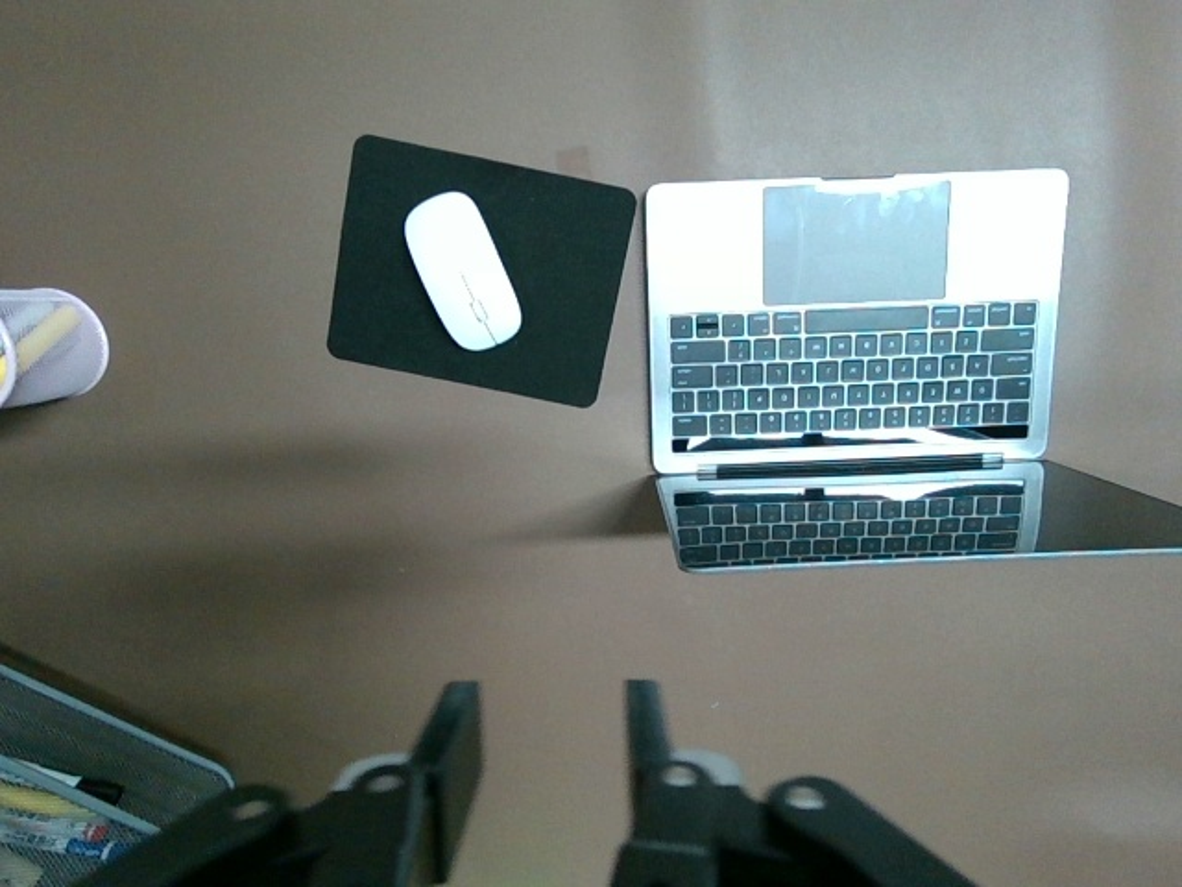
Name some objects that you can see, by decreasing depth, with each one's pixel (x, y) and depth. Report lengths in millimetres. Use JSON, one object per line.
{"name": "black mesh desk organizer", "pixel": [163, 780], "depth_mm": 559}
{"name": "pen", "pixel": [108, 791], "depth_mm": 559}
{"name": "pen", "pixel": [95, 828], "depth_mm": 551}
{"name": "silver laptop", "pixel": [843, 370], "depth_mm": 536}
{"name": "black mouse pad", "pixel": [562, 241], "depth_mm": 520}
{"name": "white computer mouse", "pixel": [462, 272], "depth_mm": 503}
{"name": "pen", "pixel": [54, 328], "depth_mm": 497}
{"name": "white pen holder", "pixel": [52, 344], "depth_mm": 494}
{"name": "pen", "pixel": [24, 318], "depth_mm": 480}

